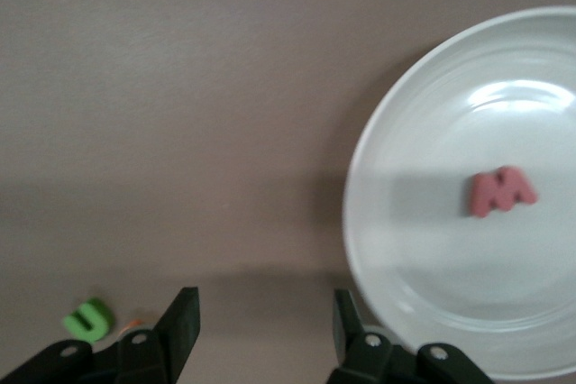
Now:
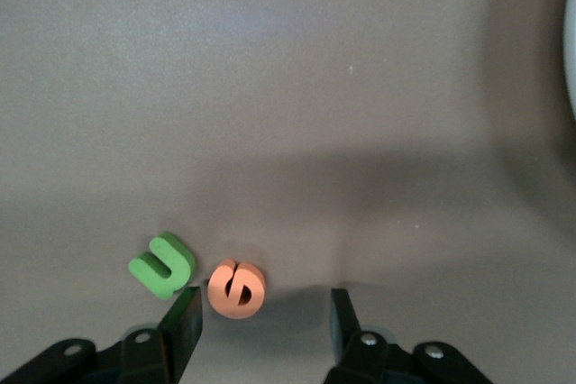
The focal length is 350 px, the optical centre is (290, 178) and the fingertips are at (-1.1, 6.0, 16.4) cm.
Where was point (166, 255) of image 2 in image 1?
[90, 315]
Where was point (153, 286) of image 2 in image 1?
[79, 336]
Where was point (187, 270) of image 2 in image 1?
[105, 327]
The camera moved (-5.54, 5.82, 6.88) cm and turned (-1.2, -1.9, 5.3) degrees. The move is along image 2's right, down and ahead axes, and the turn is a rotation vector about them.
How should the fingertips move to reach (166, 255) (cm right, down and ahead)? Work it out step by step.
In image 1: (90, 315)
Lens distortion: small
With the camera's turn undone = (90, 315) rotated by (1.2, 1.9, -5.3) degrees = (119, 321)
Shift in y = 321 - 255 = 66 px
Pixels from centre = 321 - 178 = 143 px
Depth = (focal length × move down - pixels from centre × move ahead) / shift = (350 × 5.82 - 143 × 6.88) / 66 = (2037 - 983.84) / 66 = 1053.16 / 66 = 16.0 cm
Right of the camera = (x - centre x) × depth / focal length = (166 - 290) × 16.0 / 350 = -5.7 cm
Down from the camera = (y - centre y) × depth / focal length = (255 - 178) × 16.0 / 350 = 3.5 cm
Offset = (right, down, depth) - fingertips = (-5.7, 3.5, 16.0) - (-1.1, 6.0, 16.4) = (-4.6, -2.5, -0.4) cm
Would closing now pinch that exact spot? no
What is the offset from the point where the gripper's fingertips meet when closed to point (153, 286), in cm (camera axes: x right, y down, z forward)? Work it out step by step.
In image 1: (79, 336)
Lens distortion: small
With the camera's turn undone = (79, 336) rotated by (1.2, 1.9, -5.3) degrees = (111, 342)
Shift in y = 342 - 286 = 56 px
Pixels from centre = 342 - 178 = 164 px
Depth = (focal length × move down - pixels from centre × move ahead) / shift = (350 × 5.82 - 164 × 6.88) / 56 = (2037 - 1128.32) / 56 = 908.68 / 56 = 16.2 cm
Right of the camera = (x - centre x) × depth / focal length = (153 - 290) × 16.2 / 350 = -6.3 cm
Down from the camera = (y - centre y) × depth / focal length = (286 - 178) × 16.2 / 350 = 5.0 cm
Offset = (right, down, depth) - fingertips = (-6.3, 5.0, 16.2) - (-1.1, 6.0, 16.4) = (-5.2, -1.0, -0.2) cm
Would closing now pinch that exact spot? no
